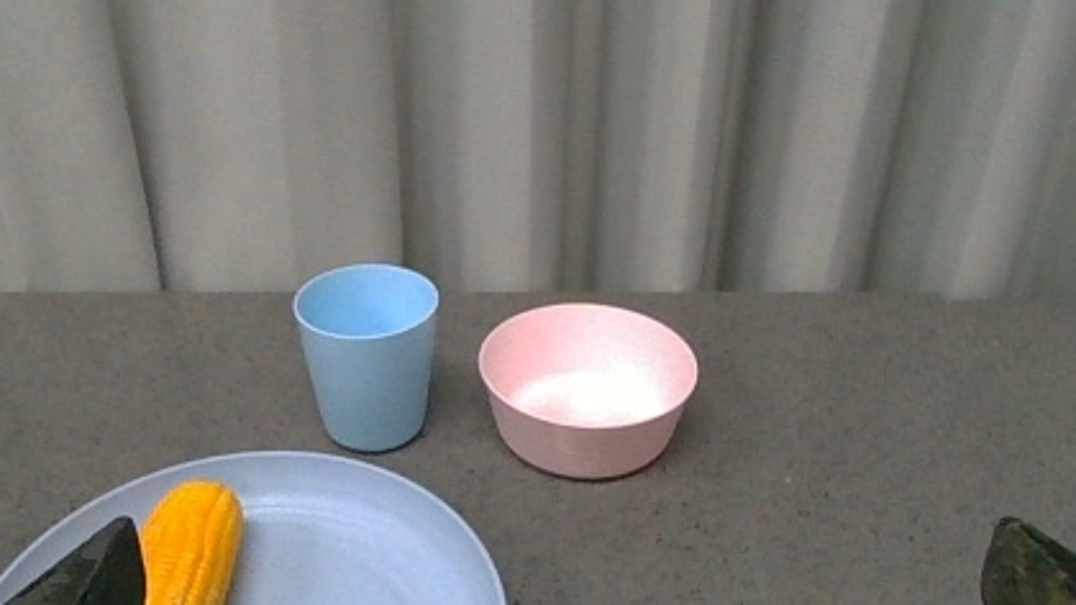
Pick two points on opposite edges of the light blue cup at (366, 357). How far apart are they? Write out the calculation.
Real size ≈ 6.6 cm
Opposite edges: (306, 357), (431, 357)
Size in pixels = 431 - 306 = 125 px
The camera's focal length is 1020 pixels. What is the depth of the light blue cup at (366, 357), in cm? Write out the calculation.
Distance = focal length * real size / size in pixels = 1020 * 6.6 / 125 = 53.9 cm
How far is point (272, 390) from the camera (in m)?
0.613
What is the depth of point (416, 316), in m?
0.564
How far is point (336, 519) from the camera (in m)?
0.500
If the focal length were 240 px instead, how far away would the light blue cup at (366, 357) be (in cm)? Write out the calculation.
Distance = focal length * real size / size in pixels = 240 * 6.6 / 125 = 12.7 cm
